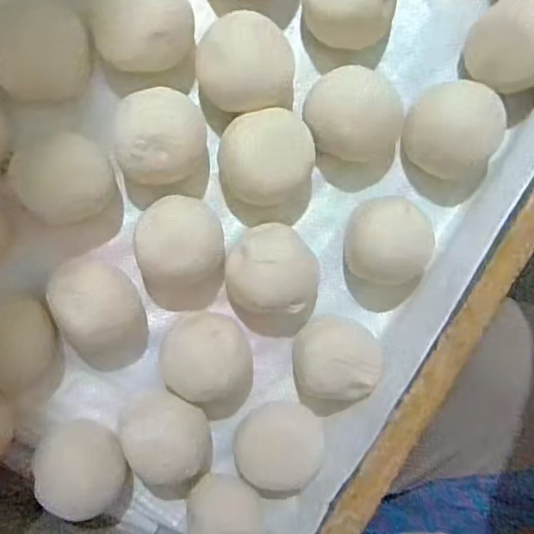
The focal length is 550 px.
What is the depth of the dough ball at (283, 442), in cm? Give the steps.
Edges: (278, 400), (278, 495)
True size: about 6.0 cm
Apparent size = 495 - 400 = 95 px
Distance = focal length * true size / apparent size = 550 * 6.0 / 95 = 34.7 cm
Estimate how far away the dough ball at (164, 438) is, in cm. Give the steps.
Edges: (164, 390), (164, 487)
True size: about 5.9 cm
Apparent size = 487 - 390 = 97 px
Distance = focal length * true size / apparent size = 550 * 5.9 / 97 = 33.5 cm
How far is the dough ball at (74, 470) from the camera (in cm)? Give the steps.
Edges: (80, 419), (80, 522)
True size: about 6.1 cm
Apparent size = 522 - 419 = 103 px
Distance = focal length * true size / apparent size = 550 * 6.1 / 103 = 32.6 cm
